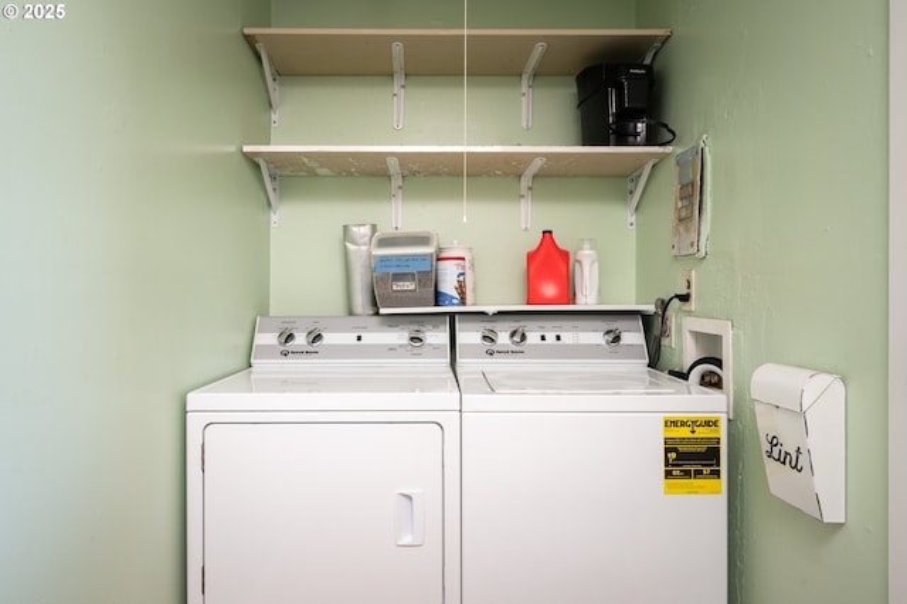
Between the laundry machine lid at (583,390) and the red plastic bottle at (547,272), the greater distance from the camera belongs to the red plastic bottle.
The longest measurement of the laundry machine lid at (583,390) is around 67 cm.
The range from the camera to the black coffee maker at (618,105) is 203 cm.
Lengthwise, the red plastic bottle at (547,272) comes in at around 25 cm.
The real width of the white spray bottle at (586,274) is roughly 8 cm.
